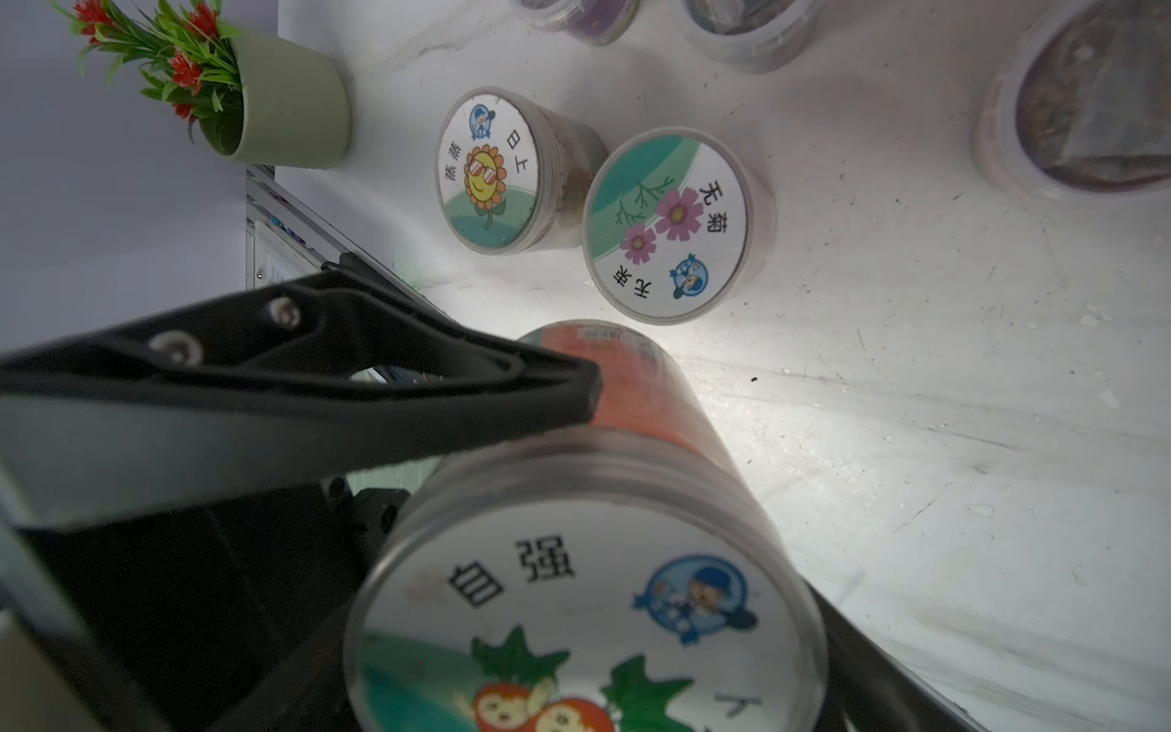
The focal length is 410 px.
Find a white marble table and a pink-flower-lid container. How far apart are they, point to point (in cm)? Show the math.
White marble table: pixel (949, 379), depth: about 21.9 cm
Pink-flower-lid container: pixel (666, 221), depth: about 18.8 cm
Difference across the image: about 17.3 cm
Depth difference = 21.9 - 18.8 = 3.1 cm
Total distance = sqrt(difference across the image^2 + depth difference^2) = sqrt(17.3^2 + 3.1^2) = 17.6 cm
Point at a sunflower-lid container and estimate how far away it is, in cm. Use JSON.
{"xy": [486, 169], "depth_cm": 23.3}
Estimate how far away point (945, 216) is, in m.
0.205
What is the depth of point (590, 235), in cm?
20.9
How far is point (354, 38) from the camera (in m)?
0.379
